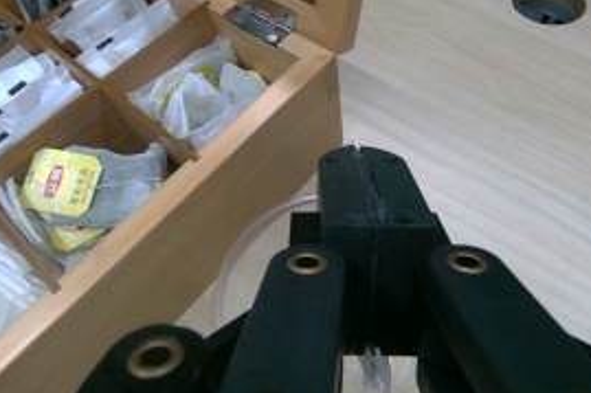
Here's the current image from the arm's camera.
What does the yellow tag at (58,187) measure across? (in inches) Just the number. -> 1.2
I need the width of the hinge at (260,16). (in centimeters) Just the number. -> 1.9
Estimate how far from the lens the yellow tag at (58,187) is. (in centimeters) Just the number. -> 21.1
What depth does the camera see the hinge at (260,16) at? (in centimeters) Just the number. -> 24.3
